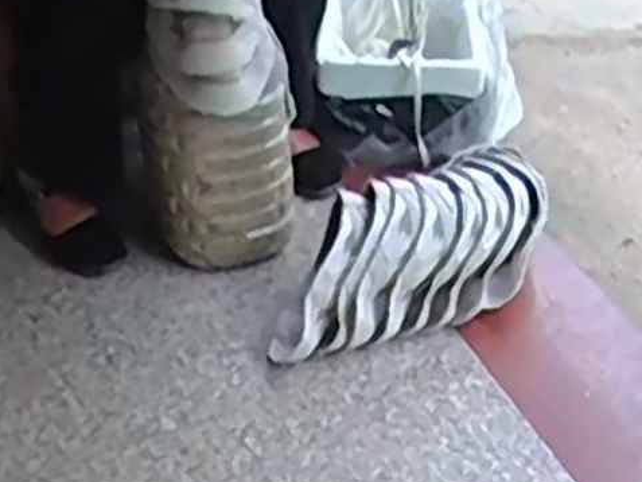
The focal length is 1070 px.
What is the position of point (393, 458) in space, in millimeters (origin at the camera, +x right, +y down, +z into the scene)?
(79, 236, 1158)

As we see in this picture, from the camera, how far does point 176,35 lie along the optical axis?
1299 mm

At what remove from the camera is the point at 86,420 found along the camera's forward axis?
1.234 metres

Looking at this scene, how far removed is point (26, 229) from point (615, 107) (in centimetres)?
109.0

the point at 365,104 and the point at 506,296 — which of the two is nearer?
the point at 506,296

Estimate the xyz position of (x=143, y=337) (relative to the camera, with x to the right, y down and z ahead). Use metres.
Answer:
(-0.221, 0.120, 1.360)

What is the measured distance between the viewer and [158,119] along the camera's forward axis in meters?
1.365

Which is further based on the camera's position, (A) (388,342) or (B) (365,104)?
(B) (365,104)

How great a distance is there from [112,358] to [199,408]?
0.148 m

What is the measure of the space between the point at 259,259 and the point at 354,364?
0.259 meters

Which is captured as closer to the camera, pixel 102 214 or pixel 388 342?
pixel 388 342

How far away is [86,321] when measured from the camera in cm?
139.6

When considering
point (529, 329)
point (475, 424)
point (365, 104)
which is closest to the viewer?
point (475, 424)

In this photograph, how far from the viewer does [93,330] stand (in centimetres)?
137.8

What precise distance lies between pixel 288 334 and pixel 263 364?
0.059m

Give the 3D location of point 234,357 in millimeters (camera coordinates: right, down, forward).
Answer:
(-105, 143, 1322)

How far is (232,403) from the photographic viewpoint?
124.9 cm

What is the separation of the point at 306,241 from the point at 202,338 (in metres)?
0.246

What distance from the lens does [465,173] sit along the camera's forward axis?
1.383 meters

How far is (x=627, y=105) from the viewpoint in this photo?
6.607ft

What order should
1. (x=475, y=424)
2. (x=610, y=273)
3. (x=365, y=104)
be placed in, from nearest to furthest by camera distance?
(x=475, y=424) → (x=610, y=273) → (x=365, y=104)

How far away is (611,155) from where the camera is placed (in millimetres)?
1787

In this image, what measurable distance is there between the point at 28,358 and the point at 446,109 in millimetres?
711
